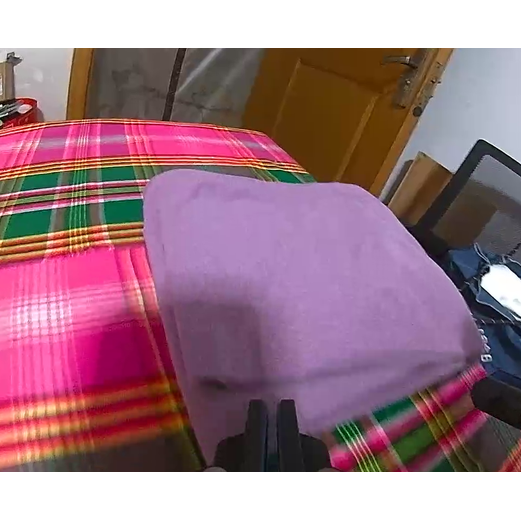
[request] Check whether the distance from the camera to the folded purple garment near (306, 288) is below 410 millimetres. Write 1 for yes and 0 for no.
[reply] 1
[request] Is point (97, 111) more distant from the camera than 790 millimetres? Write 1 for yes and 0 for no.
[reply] 1
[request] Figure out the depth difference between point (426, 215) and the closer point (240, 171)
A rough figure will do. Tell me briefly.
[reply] Roughly 384 millimetres farther from the camera.
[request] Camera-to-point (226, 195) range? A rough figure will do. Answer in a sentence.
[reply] It's 219 millimetres away.
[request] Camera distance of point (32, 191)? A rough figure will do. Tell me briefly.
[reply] Roughly 247 millimetres from the viewpoint.
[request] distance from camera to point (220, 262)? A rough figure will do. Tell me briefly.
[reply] Roughly 170 millimetres from the viewpoint.
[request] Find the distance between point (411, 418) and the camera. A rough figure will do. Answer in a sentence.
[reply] The camera is 168 millimetres from point (411, 418).
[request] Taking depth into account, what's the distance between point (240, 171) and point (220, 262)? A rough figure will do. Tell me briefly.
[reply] Estimated: 225 millimetres.
